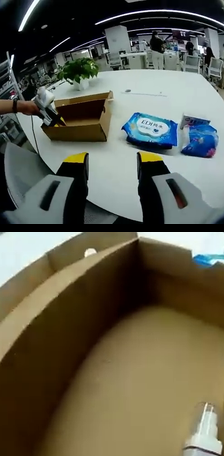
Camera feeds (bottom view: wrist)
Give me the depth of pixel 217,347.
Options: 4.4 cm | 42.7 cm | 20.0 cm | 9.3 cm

20.0 cm

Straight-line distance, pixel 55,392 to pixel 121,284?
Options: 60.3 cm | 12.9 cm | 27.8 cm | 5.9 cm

12.9 cm

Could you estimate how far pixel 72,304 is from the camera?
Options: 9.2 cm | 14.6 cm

14.6 cm

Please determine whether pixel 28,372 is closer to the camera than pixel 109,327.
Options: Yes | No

Yes

